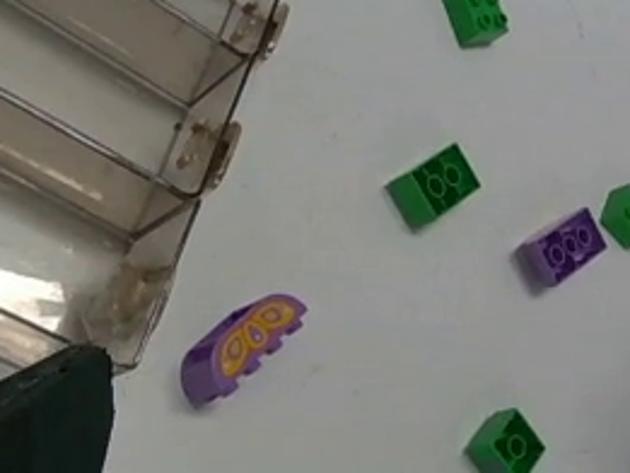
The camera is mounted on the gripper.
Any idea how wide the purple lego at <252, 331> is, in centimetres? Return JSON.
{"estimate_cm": 2.7}
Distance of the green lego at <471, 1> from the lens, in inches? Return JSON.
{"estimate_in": 24.4}
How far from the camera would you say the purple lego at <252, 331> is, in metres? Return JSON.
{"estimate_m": 0.436}
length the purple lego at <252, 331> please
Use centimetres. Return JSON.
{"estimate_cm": 6.7}
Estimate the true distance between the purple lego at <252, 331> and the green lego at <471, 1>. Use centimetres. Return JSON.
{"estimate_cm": 29.6}
